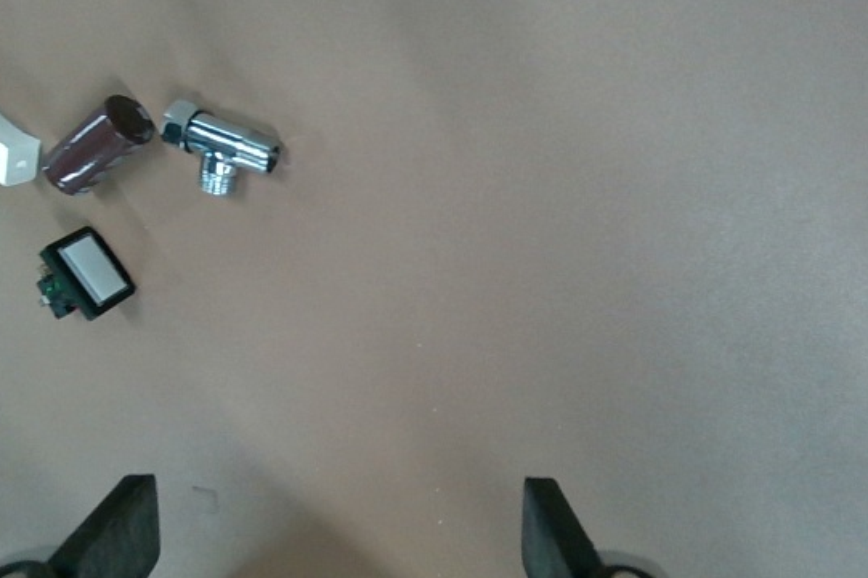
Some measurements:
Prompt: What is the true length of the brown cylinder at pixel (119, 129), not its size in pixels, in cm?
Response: 6.6 cm.

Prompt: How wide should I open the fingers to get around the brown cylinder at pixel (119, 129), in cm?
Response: 2.6 cm.

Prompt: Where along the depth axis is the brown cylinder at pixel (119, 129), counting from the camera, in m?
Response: 0.319 m.

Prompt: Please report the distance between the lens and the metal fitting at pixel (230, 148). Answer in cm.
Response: 31.0 cm.

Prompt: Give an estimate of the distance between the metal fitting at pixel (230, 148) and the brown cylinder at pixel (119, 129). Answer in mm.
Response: 61 mm.

